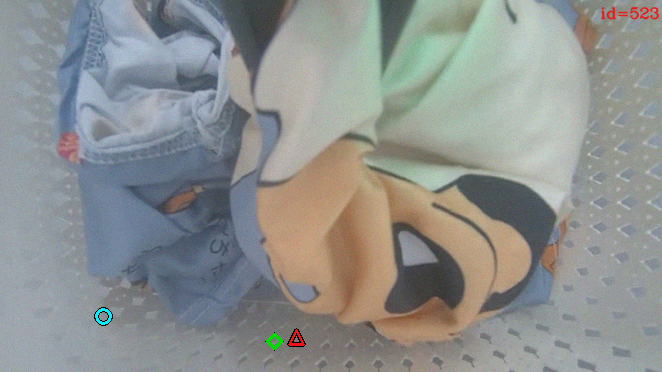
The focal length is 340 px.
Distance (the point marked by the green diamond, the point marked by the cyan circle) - 9.1 cm.
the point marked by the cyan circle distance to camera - 15.8 cm.
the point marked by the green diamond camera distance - 18.8 cm.
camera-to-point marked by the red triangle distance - 19.2 cm.
